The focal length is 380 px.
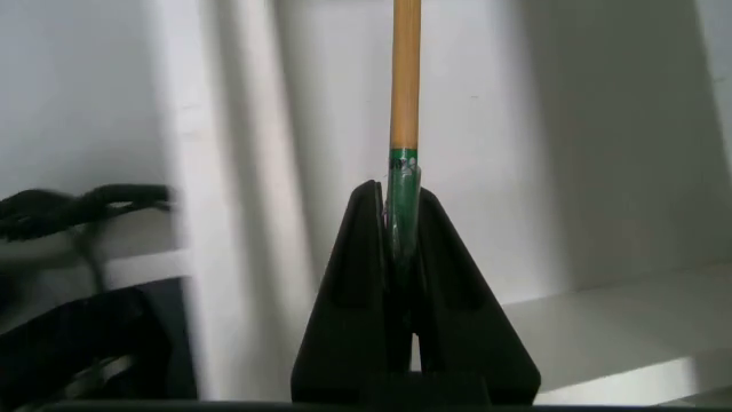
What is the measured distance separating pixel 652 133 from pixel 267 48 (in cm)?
35.4

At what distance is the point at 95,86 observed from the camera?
2.070 feet

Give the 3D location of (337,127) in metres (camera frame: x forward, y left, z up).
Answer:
(0.304, 0.021, 0.061)

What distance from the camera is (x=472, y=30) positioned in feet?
1.10

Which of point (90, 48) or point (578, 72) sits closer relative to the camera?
point (578, 72)

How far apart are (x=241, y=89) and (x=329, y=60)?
0.17 metres

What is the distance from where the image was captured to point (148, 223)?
43.0 centimetres

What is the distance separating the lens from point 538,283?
31.7 cm

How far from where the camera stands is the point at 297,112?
298mm

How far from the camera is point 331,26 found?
309 mm

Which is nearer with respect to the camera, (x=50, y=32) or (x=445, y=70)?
(x=445, y=70)

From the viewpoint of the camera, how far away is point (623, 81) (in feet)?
1.13

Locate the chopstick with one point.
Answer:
(405, 69)

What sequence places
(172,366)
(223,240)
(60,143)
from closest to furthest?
(223,240)
(172,366)
(60,143)

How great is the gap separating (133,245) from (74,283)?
72mm

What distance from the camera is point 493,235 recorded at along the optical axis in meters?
0.32

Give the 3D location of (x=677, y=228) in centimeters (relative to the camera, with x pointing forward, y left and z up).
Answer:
(33.6, -28.5, -2.4)

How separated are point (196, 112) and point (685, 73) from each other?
1.420ft
